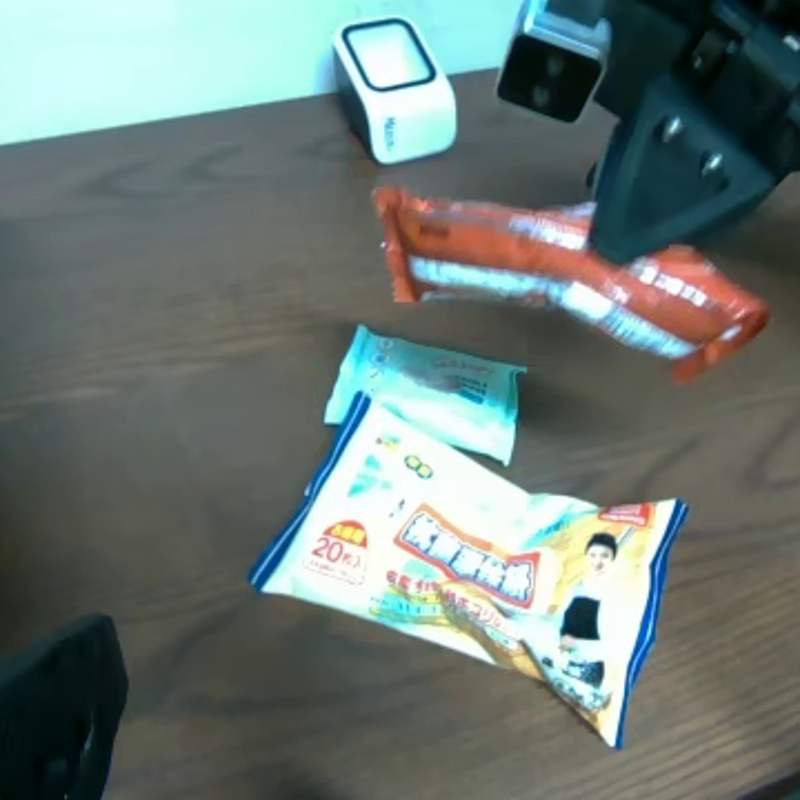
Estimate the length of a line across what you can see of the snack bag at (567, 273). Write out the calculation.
Actual size ≈ 15.8 cm
Edge pixels: (383, 221), (761, 329)
Size in pixels = sqrt((761 - 383)^2 + (329 - 221)^2) = 393 px
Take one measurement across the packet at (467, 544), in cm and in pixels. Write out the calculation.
Actual size ≈ 21.3 cm
Edge pixels: (313, 478), (654, 626)
Size in pixels = sqrt((654 - 313)^2 + (626 - 478)^2) = 372 px
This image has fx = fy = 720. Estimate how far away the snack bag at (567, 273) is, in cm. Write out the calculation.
Distance = focal length * actual size / size in pixels = 720 * 15.8 / 393 = 28.9 cm
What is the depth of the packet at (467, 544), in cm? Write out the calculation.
Distance = focal length * actual size / size in pixels = 720 * 21.3 / 372 = 41.2 cm
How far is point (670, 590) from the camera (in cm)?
43.7
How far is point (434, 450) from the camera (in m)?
0.444
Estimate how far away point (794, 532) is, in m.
0.467
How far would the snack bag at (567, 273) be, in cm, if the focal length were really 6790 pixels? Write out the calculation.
Distance = focal length * actual size / size in pixels = 6790 * 15.8 / 393 = 273.0 cm
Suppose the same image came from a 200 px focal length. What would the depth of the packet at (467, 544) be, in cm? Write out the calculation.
Distance = focal length * actual size / size in pixels = 200 * 21.3 / 372 = 11.5 cm
